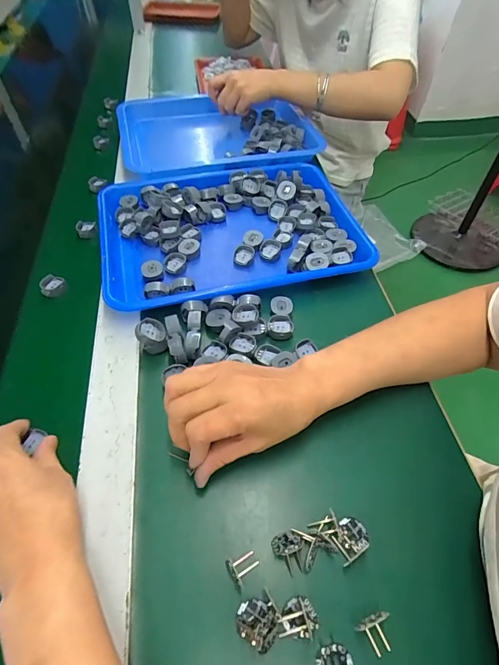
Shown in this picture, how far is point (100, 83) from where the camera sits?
1368mm

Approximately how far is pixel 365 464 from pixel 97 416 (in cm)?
25.1

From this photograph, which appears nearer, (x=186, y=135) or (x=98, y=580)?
(x=98, y=580)

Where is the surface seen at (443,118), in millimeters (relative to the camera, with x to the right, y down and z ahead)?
(1078, -1190, 2099)

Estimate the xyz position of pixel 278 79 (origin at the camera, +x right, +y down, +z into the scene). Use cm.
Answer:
(5.0, -43.6, 64.9)

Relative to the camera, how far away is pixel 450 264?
1.533 m

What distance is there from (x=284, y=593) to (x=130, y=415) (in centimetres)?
19.7

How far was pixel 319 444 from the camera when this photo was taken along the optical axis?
0.339m

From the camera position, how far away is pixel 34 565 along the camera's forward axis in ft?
0.777

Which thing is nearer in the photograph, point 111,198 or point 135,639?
point 135,639

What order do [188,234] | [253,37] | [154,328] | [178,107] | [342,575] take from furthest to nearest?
1. [253,37]
2. [178,107]
3. [188,234]
4. [154,328]
5. [342,575]

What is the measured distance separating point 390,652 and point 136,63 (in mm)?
1371

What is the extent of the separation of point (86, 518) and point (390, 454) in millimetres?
262

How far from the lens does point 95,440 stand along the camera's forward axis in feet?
1.134

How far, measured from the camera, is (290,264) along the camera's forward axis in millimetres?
467

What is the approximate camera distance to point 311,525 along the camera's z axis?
304 mm

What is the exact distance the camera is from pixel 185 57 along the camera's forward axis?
1.214 m

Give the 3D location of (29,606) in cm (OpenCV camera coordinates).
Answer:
(-13.1, 16.3, 22.4)

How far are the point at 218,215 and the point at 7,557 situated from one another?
1.435 feet

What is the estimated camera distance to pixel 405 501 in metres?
0.315

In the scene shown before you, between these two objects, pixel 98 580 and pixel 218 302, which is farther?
pixel 218 302

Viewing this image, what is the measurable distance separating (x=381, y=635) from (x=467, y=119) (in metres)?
2.696

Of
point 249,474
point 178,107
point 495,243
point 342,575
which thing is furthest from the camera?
point 495,243
